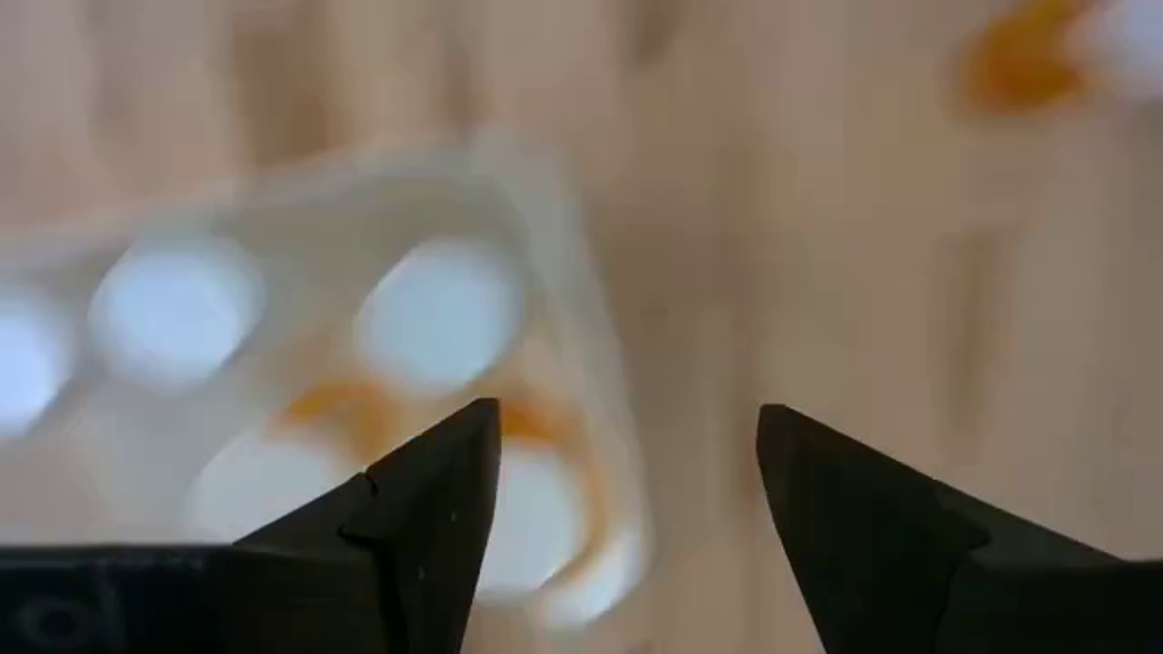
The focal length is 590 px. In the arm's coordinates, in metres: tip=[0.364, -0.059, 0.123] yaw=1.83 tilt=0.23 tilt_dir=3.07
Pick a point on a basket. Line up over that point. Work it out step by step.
Basket: pixel (566, 273)
Going straight down, the gripper lands at: (589, 339)
Gap right in the picture ≈ -0.010 m
Gap up in the picture ≈ 0.026 m
Picture right, in the arm's axes = (cos(yaw), sin(yaw)) = (cos(1.83), sin(1.83)) = (-0.256, 0.967)
Picture up, in the arm's axes = (-sin(yaw), cos(yaw)) = (-0.967, -0.256)
Move = gap right × picture right + gap up × picture up = -0.010 × (-0.256, 0.967) + 0.026 × (-0.967, -0.256) = (-0.023, -0.016) m
New position = tip + move = (0.364, -0.059) + (-0.023, -0.016) = (0.341, -0.075) m
Distance to move = √((-0.023)² + (-0.016)²) = 0.028 m
Already lined up (within 0.02 m)? 0.028 ≥ 0.02, so no
